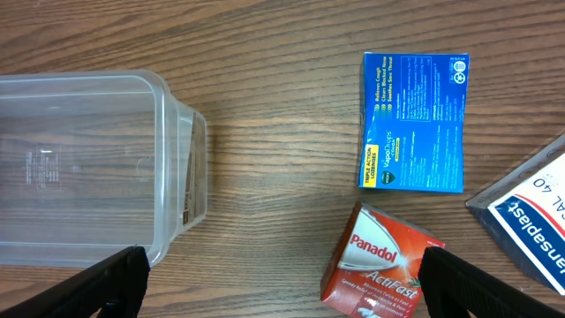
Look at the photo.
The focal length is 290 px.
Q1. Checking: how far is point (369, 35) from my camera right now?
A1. Roughly 0.265 meters from the viewpoint.

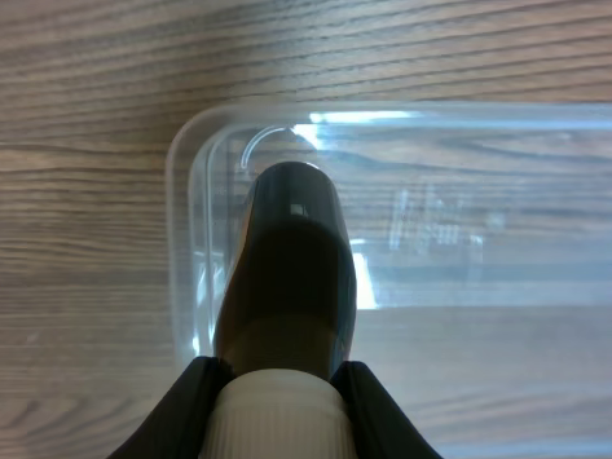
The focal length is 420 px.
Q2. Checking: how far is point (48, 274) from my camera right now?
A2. Roughly 0.227 meters from the viewpoint.

